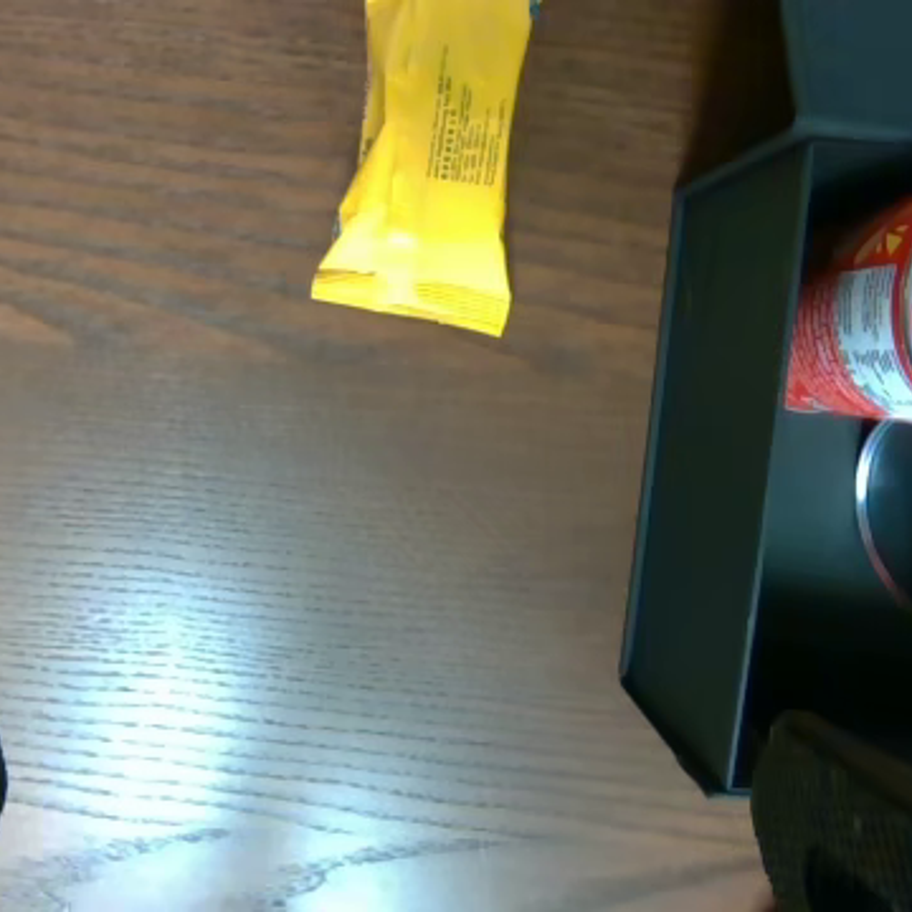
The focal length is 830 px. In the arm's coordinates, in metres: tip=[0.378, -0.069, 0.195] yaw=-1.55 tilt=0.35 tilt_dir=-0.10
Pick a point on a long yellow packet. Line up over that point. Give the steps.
Long yellow packet: at (414, 264)
Going straight down, the gripper lands at: (345, 490)
Gap right in the picture ≈ 0.021 m
Gap up in the picture ≈ 0.078 m
Picture right, in the arm's axes = (cos(yaw), sin(yaw)) = (cos(-1.55), sin(-1.55)) = (0.021, -1.000)
Picture up, in the arm's axes = (-sin(yaw), cos(yaw)) = (1.000, 0.021)
Move = gap right × picture right + gap up × picture up = 0.021 × (0.021, -1.000) + 0.078 × (1.000, 0.021) = (0.078, -0.019) m
New position = tip + move = (0.378, -0.069) + (0.078, -0.019) = (0.456, -0.088) m
Length of the move = √(0.078² + (-0.019)²) = 0.080 m
Lined up before moving (within 0.02 m)? 0.080 ≥ 0.02, so no
